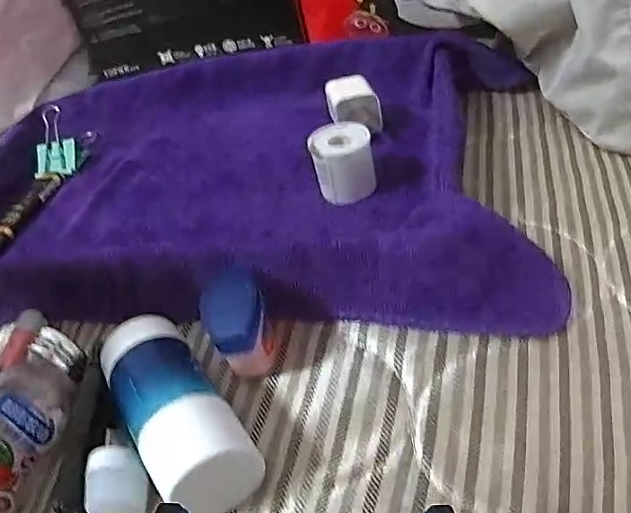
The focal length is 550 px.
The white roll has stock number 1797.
Operator: i need the depth for the small white bottle at pixel 115,480
Robot: 0.170 m
Operator: distance from camera to the blue-and-white bottle at pixel 178,417?
Robot: 0.165 m
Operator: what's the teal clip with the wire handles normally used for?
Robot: holding papers together
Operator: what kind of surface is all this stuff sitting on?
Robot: It's on striped fabric that looks like bedding, partly covered by a towel.
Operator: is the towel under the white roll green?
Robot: no, it's purple
Operator: For this image, is the spot at pixel 230,444 less than 0.2 m away from the camera?
Robot: yes
Operator: What depth does the camera see the spot at pixel 566,237 at?
Robot: 0.238 m
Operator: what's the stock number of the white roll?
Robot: The white roll's stock number is 1797.
